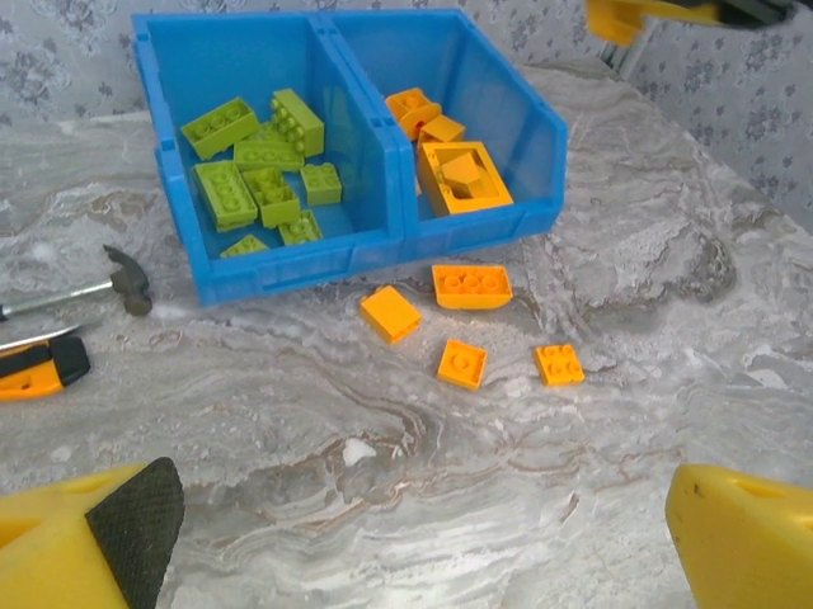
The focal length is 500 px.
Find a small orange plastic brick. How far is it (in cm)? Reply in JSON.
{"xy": [388, 311], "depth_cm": 38.8}
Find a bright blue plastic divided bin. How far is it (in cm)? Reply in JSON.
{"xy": [343, 60], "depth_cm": 41.0}
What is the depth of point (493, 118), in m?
0.480
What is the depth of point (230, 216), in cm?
38.6
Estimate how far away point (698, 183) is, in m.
0.593
